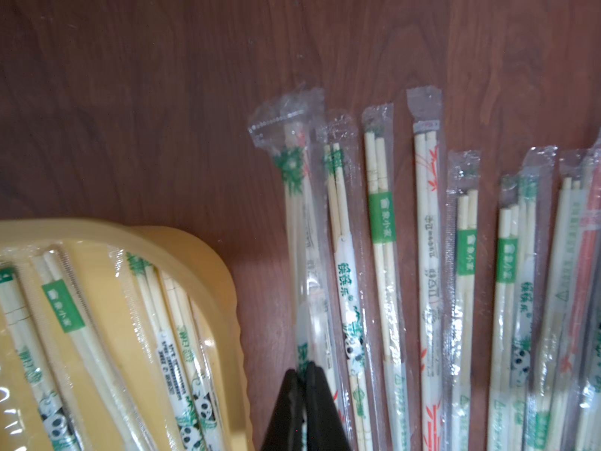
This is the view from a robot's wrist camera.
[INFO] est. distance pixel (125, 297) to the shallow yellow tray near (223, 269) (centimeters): 6
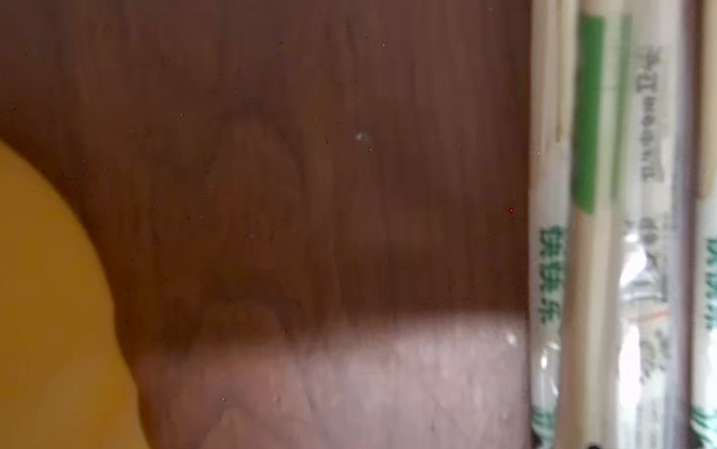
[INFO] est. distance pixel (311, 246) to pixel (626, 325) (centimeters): 7
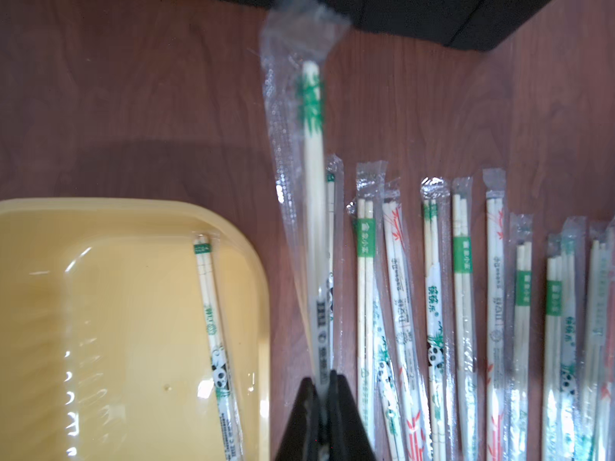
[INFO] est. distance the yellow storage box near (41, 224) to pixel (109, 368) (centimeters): 10
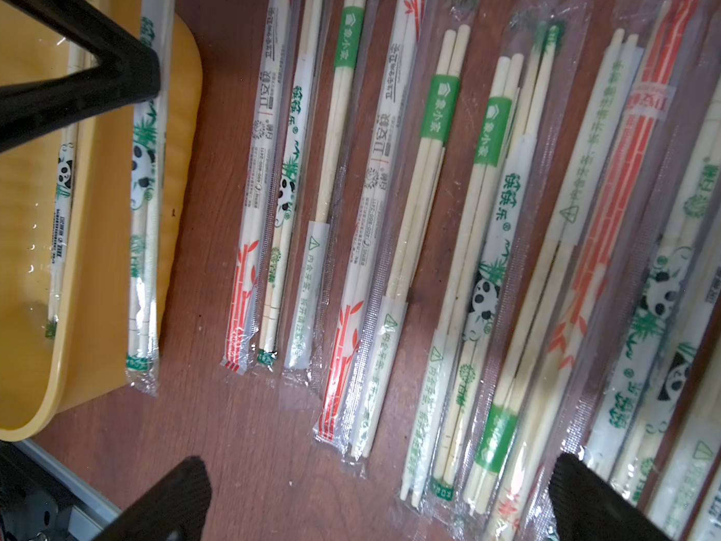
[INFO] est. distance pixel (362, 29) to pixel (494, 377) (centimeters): 16
